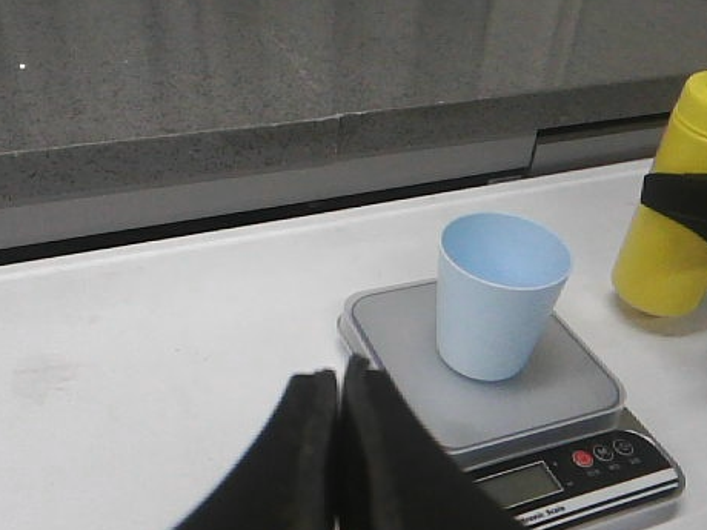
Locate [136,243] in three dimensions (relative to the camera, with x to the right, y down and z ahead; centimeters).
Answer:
(-18.0, -1.8, 62.1)

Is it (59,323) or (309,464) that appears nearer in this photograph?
(309,464)

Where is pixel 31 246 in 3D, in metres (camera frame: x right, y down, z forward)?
(-0.251, -0.014, 0.585)

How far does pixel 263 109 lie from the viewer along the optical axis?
0.602 meters

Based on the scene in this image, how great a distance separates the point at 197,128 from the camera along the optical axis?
0.569 m

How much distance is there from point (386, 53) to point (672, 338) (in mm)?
368

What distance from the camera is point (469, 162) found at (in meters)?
0.716

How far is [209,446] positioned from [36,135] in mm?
262

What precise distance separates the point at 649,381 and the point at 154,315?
348 mm

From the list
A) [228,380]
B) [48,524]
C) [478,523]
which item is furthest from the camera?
[228,380]

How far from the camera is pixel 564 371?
18.81 inches

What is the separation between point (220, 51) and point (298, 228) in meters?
0.193

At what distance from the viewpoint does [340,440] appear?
11.6 cm

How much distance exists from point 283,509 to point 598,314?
1.755ft

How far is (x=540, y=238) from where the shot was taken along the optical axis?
44.6 centimetres

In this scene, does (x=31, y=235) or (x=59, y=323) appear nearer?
(x=59, y=323)

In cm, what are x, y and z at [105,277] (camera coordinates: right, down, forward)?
(-18.9, 0.9, 57.3)

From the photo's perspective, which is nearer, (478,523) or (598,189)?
(478,523)

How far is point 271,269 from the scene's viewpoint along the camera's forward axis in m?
0.597

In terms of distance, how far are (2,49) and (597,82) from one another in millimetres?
540

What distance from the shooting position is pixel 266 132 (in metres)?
0.587

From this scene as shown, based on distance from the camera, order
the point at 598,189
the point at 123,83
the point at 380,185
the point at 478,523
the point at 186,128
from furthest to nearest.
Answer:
the point at 598,189 → the point at 380,185 → the point at 123,83 → the point at 186,128 → the point at 478,523

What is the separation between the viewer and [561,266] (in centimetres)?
42.3
